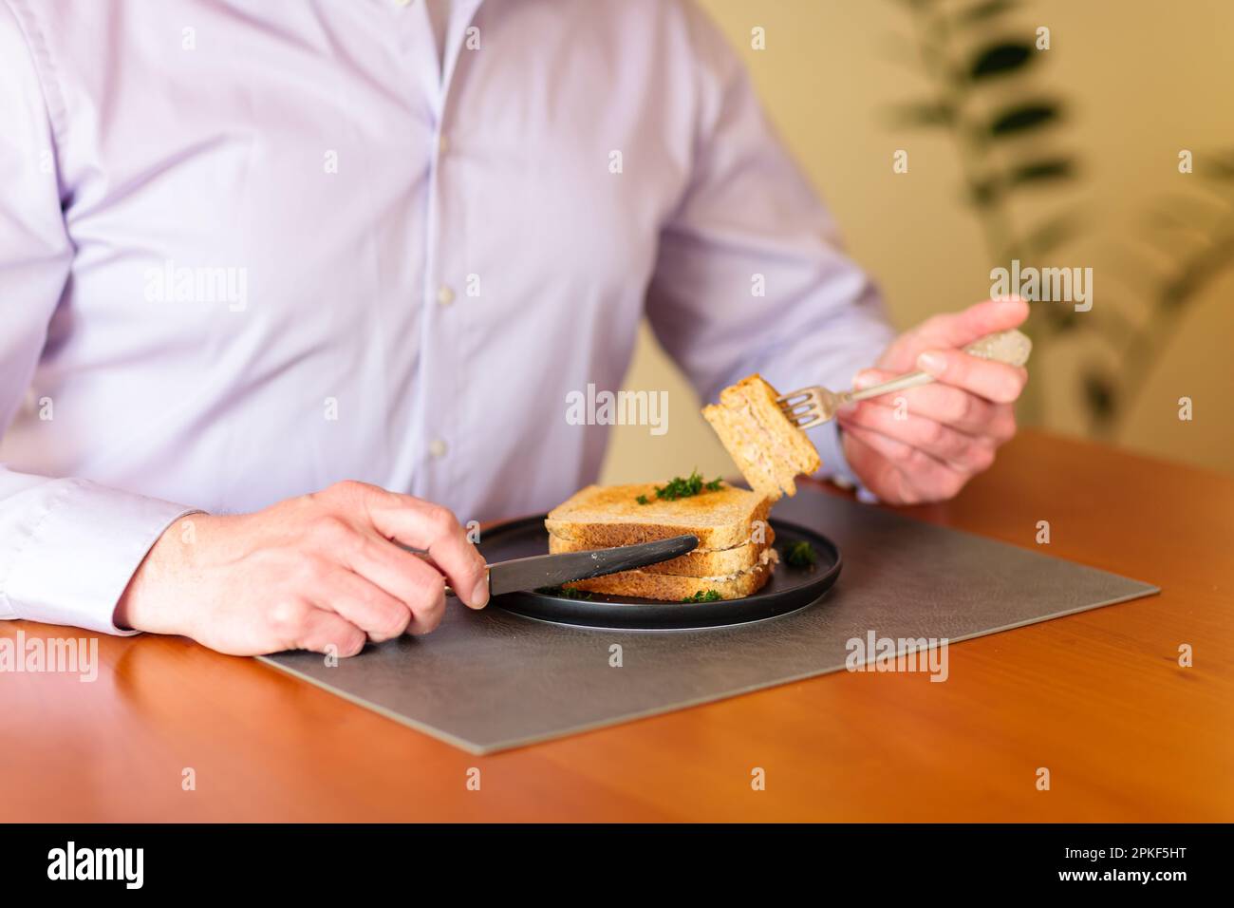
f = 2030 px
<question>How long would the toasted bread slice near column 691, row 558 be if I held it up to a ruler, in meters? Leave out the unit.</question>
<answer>0.114</answer>
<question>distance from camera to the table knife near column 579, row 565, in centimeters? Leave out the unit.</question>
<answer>108.0</answer>
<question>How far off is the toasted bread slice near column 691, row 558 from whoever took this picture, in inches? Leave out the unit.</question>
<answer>43.5</answer>
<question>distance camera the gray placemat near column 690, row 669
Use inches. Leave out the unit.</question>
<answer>40.0</answer>
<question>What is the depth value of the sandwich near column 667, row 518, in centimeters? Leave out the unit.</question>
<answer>114.5</answer>
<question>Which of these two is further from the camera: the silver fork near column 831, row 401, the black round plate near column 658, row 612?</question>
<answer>silver fork</answer>
